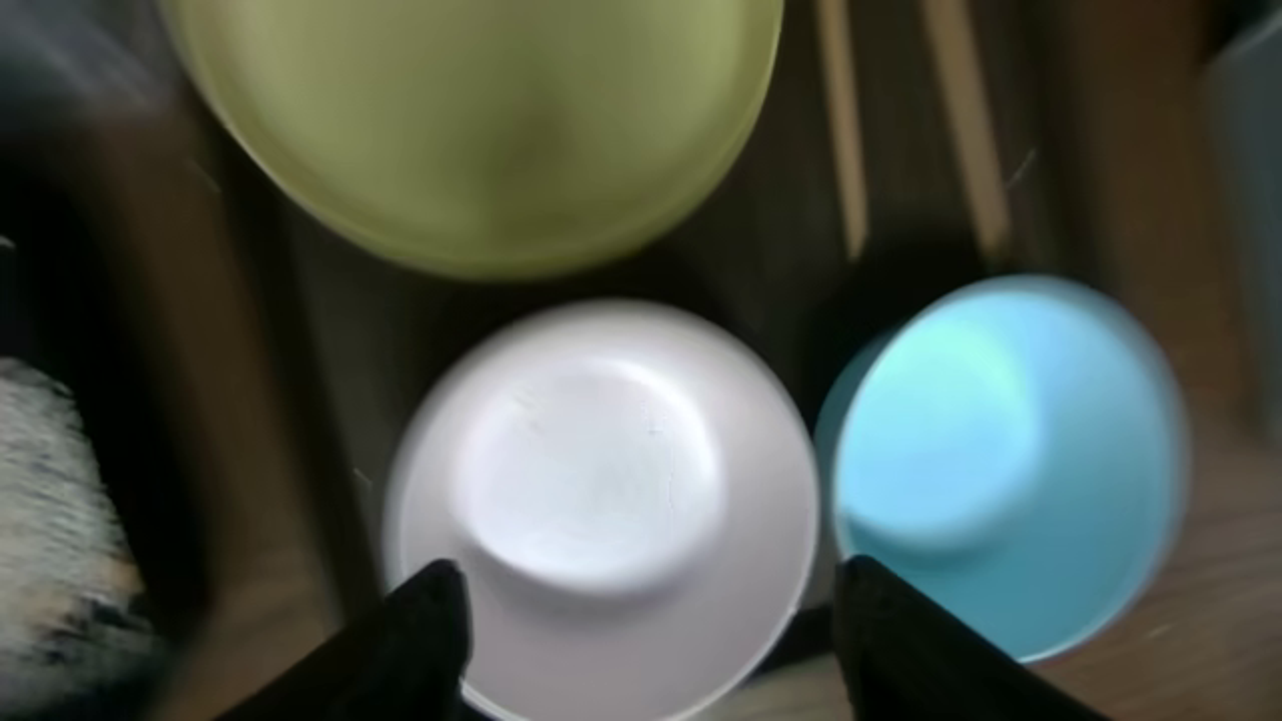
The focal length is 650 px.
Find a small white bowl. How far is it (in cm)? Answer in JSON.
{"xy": [599, 491], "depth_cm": 22.1}
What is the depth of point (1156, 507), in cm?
21.0
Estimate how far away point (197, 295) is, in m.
0.207
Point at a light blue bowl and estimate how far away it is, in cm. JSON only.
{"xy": [1002, 451], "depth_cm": 25.1}
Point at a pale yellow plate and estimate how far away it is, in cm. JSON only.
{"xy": [481, 121], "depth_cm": 21.9}
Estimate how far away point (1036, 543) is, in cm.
23.7
